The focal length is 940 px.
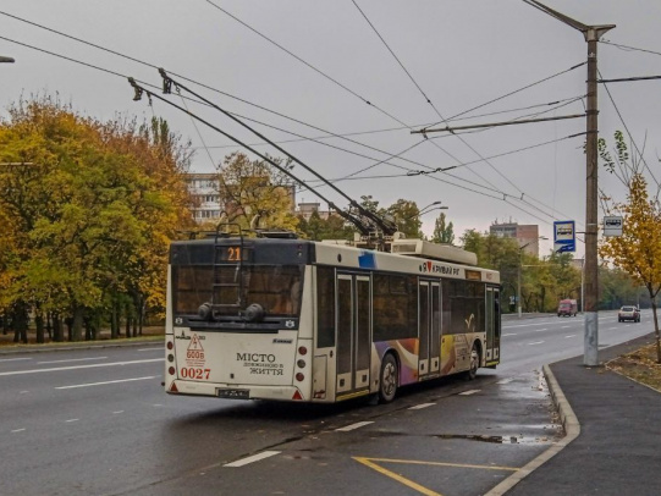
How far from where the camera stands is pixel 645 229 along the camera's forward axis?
26120 mm

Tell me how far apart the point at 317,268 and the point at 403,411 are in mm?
3179

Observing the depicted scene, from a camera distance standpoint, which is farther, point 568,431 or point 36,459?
point 568,431

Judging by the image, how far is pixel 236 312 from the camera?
13735 millimetres

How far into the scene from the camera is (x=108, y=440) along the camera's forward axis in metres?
11.2

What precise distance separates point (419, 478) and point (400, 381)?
7.71 metres

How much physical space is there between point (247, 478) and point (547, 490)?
2776 mm

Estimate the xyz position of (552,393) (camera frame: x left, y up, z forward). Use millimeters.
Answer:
(-4055, -2666, 17405)

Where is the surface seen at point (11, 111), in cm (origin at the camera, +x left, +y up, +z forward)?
(1832, 783, 5346)

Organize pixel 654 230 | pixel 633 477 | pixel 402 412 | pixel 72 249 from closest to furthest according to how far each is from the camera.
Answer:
pixel 633 477, pixel 402 412, pixel 654 230, pixel 72 249

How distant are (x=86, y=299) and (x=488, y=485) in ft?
130

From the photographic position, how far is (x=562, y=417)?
44.9ft

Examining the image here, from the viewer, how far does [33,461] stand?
9668mm

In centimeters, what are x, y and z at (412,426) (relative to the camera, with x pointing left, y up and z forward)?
(-114, -250, 1322)

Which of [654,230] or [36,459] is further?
[654,230]

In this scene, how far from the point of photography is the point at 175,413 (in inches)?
560

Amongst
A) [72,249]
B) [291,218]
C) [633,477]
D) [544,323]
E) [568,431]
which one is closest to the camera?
[633,477]

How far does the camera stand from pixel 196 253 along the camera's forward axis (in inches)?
558

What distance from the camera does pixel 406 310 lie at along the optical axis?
1704 cm

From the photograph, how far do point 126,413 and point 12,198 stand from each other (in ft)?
115

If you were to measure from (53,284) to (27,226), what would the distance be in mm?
3784

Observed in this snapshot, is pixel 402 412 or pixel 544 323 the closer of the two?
pixel 402 412

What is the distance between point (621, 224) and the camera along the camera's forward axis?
966 inches
